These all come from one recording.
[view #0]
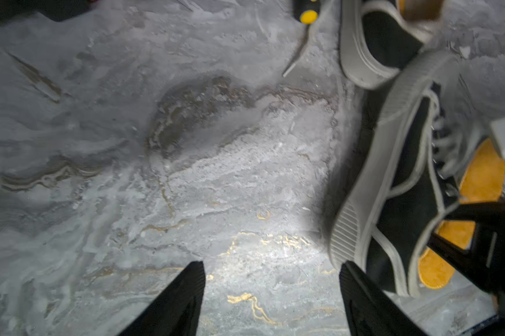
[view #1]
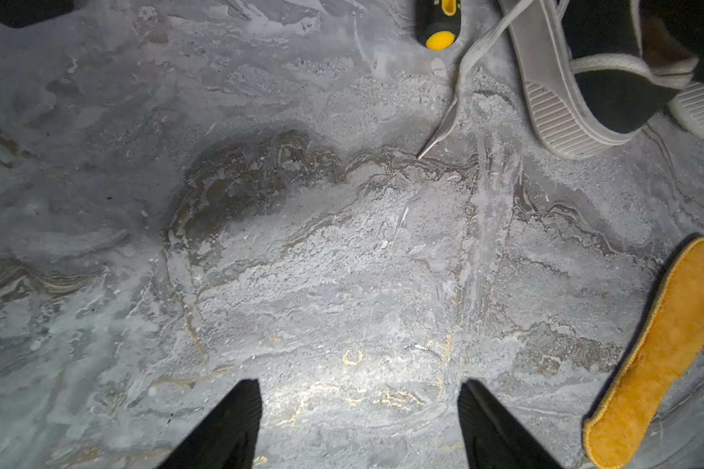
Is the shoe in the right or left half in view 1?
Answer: right
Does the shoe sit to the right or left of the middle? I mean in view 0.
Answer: right
